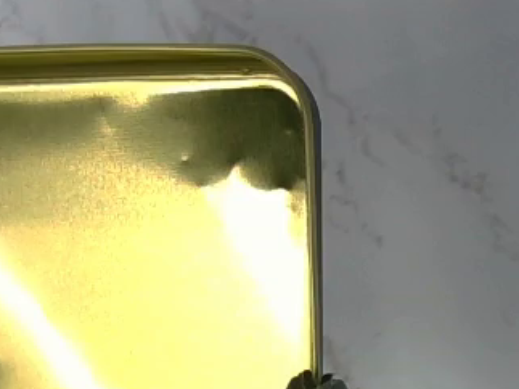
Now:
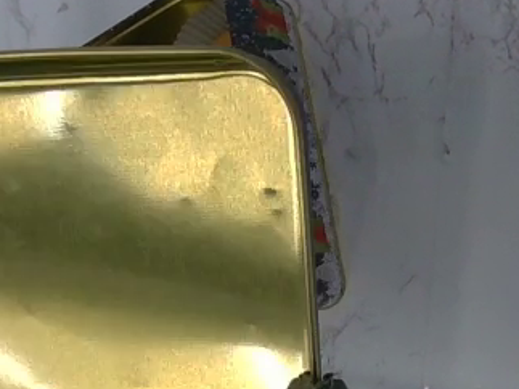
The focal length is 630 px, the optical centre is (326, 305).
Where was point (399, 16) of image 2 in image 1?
hidden
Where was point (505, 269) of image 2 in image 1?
out of view
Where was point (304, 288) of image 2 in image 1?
moved
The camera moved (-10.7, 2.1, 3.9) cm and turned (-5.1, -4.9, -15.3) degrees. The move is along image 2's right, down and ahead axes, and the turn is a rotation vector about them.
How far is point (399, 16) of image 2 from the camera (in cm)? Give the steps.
Same point in image 1: hidden, so can't triangulate
Depth: about 30.0 cm
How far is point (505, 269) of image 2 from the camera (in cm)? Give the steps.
Same point in image 1: out of view, so can't triangulate
Depth: about 28.6 cm
